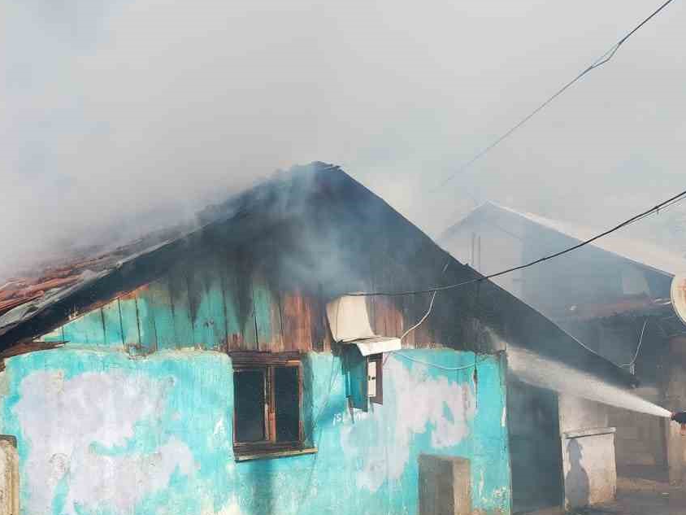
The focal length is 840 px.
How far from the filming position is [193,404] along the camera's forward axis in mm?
8438

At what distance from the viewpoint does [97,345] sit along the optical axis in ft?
25.6

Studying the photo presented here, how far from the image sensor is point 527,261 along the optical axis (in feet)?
80.9

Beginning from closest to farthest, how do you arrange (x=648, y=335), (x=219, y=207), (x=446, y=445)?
(x=219, y=207) → (x=446, y=445) → (x=648, y=335)

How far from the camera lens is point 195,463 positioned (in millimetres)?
8373

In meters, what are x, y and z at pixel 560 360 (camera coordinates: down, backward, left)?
(1.51, -12.19, -3.22)

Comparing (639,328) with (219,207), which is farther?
(639,328)

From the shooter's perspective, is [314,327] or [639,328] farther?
[639,328]

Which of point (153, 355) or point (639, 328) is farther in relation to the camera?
point (639, 328)

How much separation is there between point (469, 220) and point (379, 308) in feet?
51.9

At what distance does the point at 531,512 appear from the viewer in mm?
11684

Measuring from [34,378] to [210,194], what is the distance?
13.6 ft

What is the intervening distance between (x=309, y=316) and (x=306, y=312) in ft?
0.18

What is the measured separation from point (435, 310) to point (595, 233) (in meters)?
15.5

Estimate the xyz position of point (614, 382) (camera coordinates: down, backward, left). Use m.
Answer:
(1.90, -12.44, -4.13)

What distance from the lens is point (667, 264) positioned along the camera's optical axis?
22.4m

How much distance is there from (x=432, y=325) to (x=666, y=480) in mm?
7360

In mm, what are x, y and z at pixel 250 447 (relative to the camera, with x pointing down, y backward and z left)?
(2076, -9081, 1008)

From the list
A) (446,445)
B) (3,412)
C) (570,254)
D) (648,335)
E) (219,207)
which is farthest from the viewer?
(570,254)

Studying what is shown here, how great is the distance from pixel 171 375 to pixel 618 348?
1180 centimetres

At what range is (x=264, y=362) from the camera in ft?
30.1

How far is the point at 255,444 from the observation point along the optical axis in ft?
30.1

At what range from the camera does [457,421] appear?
11.1 metres
